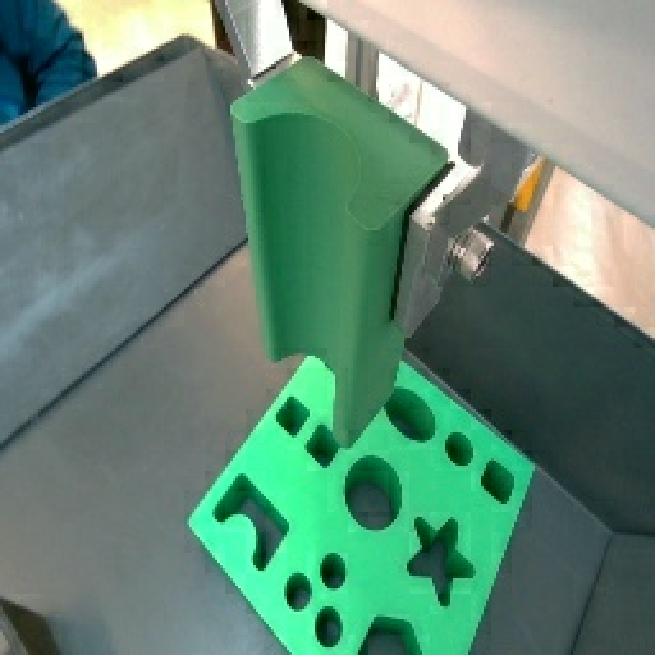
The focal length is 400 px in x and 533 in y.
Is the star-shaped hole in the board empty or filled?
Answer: Empty
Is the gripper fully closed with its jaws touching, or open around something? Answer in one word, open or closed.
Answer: Open
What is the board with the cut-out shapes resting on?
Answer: It is resting on the smooth dark grey floor of a bin with sloped sides.
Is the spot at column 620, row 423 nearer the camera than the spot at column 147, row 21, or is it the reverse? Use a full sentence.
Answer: Of the spot at column 620, row 423 and the spot at column 147, row 21, the shallower in depth is the spot at column 620, row 423.
